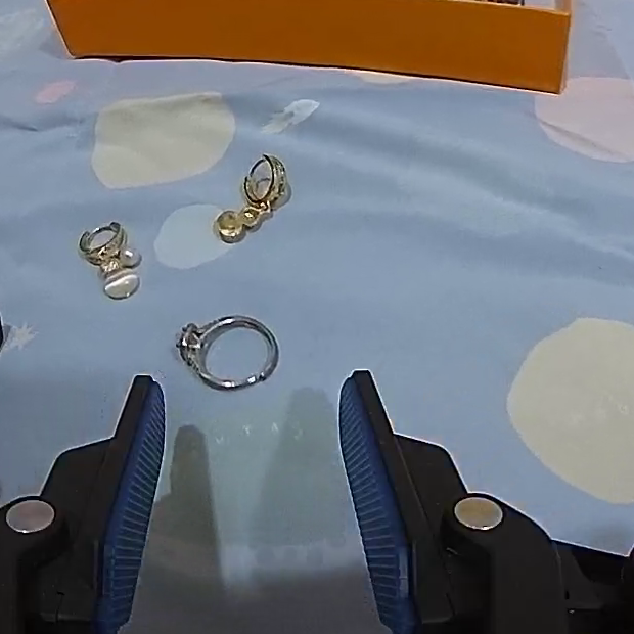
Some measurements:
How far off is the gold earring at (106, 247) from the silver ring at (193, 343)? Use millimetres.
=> 47 millimetres
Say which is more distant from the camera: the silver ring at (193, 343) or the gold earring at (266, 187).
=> The gold earring
